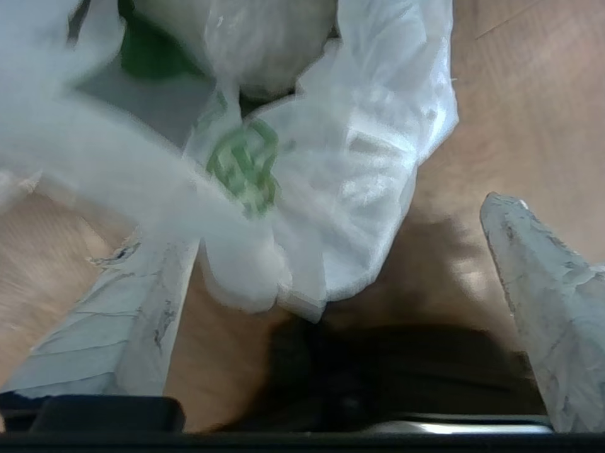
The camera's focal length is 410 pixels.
* **measured depth of the point at (432, 179):** 52.4 cm
* **measured depth of the point at (19, 246):** 57.0 cm
* **measured depth of the point at (203, 285):** 59.3 cm
